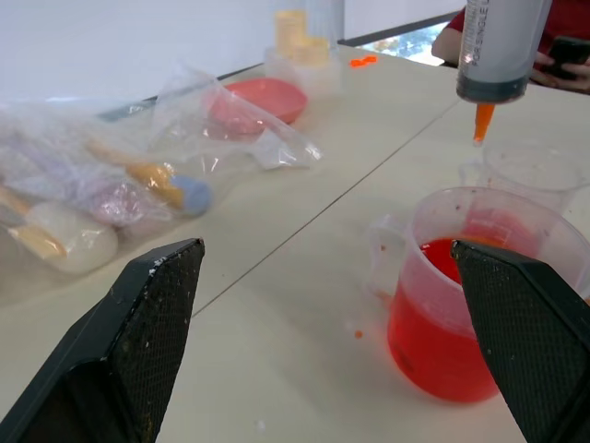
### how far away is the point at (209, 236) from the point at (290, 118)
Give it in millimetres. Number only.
232

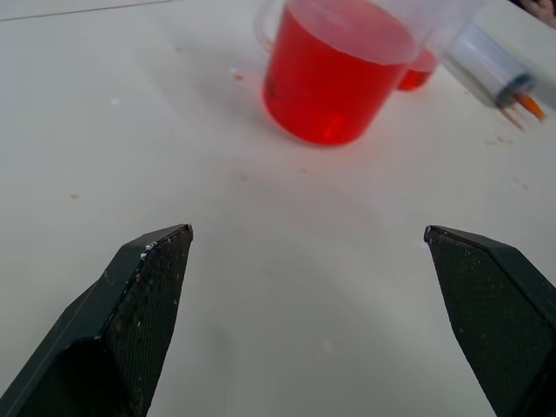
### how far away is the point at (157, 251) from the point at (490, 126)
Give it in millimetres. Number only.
335

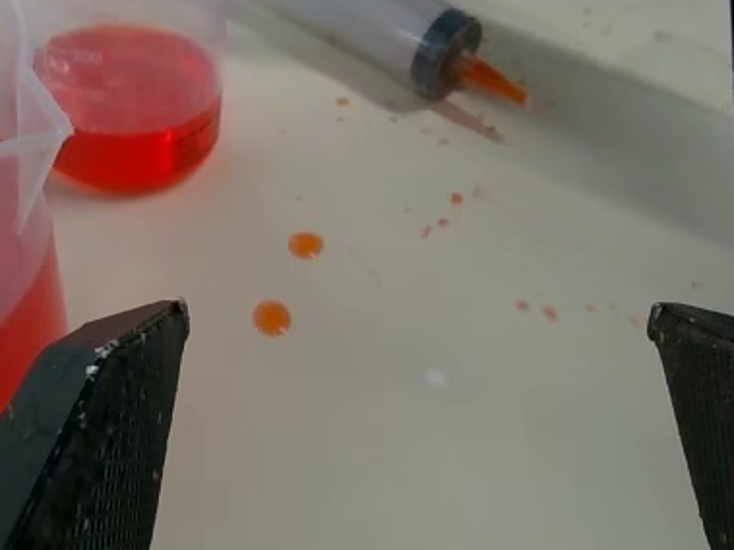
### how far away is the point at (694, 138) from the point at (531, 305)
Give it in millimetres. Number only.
147

